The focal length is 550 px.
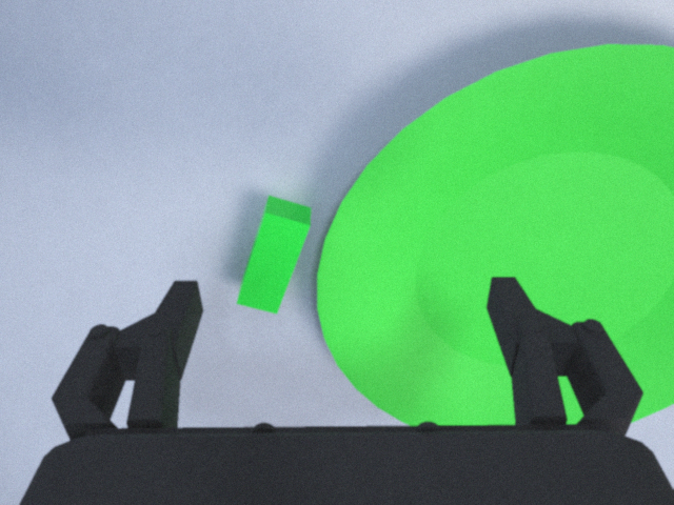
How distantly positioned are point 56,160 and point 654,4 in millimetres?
235

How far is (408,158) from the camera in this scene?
8.29 inches

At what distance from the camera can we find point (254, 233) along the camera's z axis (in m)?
0.25

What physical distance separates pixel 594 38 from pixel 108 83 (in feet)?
0.59

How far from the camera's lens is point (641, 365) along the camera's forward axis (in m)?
0.28

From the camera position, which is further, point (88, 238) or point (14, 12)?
point (88, 238)

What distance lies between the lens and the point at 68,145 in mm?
224

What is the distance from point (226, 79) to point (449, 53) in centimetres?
8.4

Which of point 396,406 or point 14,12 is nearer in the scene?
point 14,12

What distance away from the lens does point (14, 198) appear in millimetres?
237

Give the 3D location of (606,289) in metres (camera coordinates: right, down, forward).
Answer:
(0.128, 0.018, 0.264)

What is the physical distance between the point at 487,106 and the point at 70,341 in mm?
230

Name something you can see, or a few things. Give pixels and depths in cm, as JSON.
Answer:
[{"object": "plate", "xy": [519, 205], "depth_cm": 23.7}, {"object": "block", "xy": [274, 254], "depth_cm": 23.7}]

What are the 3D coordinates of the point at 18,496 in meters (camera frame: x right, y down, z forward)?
(-0.206, 0.158, 0.359)

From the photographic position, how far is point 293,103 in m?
0.21

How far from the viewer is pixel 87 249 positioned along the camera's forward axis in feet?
0.83

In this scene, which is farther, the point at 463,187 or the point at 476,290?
the point at 476,290

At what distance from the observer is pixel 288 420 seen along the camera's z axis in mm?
321
